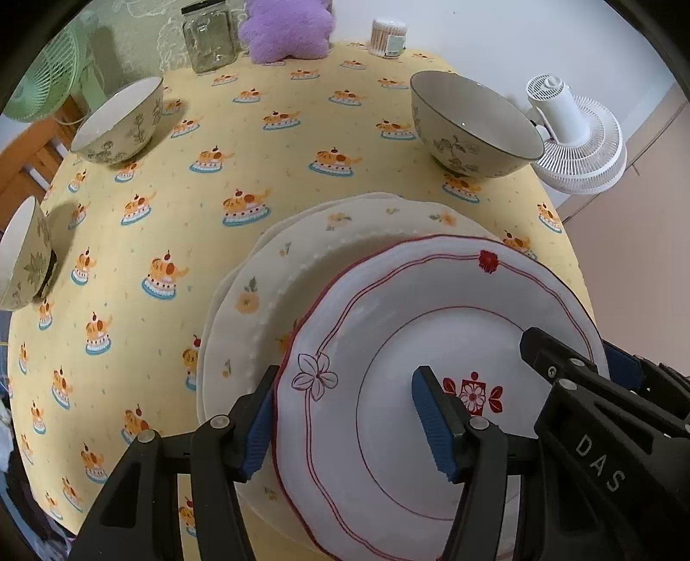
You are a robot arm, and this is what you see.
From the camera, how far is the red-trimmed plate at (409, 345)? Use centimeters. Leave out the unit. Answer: 13
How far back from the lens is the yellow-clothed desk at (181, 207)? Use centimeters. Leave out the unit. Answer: 18
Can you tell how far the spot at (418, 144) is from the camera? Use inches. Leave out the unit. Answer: 9
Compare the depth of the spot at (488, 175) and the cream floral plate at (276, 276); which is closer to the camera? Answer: cream floral plate at (276, 276)
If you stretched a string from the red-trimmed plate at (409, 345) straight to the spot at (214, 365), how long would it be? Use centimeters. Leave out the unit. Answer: 9
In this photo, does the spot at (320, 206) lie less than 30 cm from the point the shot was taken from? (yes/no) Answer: yes
